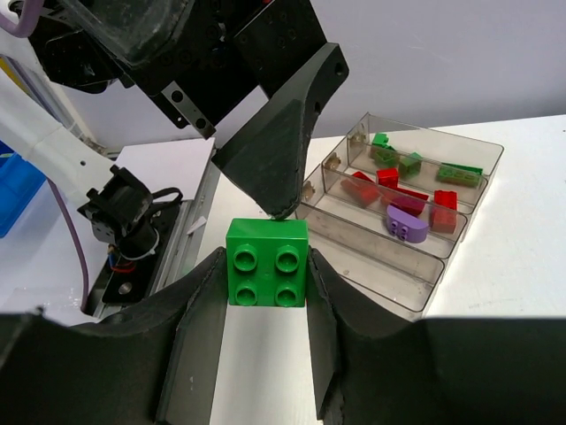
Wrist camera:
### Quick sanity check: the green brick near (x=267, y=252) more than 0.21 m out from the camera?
nope

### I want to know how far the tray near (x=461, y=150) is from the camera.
The distance from the camera to the tray near (x=461, y=150) comes out to 0.551 m.

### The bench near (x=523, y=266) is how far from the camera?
From the lens, the bench near (x=523, y=266) is about 0.444 m away.

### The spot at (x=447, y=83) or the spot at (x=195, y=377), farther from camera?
Comparing how far the spot at (x=447, y=83) and the spot at (x=195, y=377) are from the camera, the farther is the spot at (x=447, y=83).

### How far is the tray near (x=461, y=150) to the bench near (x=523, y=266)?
The vector from the tray near (x=461, y=150) to the bench near (x=523, y=266) has a length of 0.202 m.

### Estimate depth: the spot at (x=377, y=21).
The photo places the spot at (x=377, y=21) at a depth of 0.570 m.

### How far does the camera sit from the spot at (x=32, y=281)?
Looking through the camera, the spot at (x=32, y=281) is about 0.573 m away.

